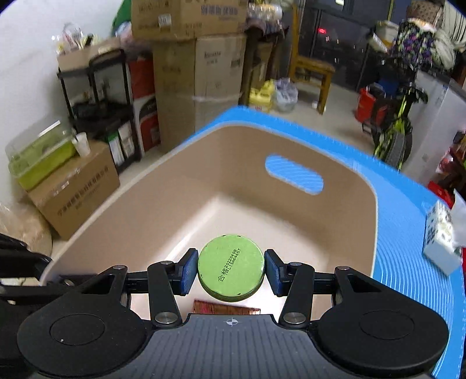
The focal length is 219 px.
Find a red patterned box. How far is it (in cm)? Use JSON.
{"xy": [225, 307], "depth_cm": 17.5}
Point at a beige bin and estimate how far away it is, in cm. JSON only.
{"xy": [175, 174], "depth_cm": 22.0}
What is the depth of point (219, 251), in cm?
13.1
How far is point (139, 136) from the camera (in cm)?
100.9
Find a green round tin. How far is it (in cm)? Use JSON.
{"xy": [232, 266], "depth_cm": 12.4}
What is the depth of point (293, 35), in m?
1.320
